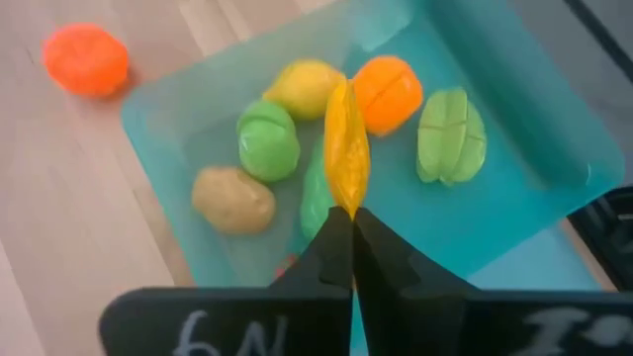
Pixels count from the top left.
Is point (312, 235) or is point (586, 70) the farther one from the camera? Point (586, 70).
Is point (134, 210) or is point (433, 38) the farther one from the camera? Point (433, 38).
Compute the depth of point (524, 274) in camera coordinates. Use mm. 238 mm.
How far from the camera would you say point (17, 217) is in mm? 231 mm.
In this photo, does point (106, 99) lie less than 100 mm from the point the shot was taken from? No.
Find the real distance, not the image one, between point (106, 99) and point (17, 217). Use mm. 107 mm.
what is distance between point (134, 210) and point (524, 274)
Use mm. 297 mm.
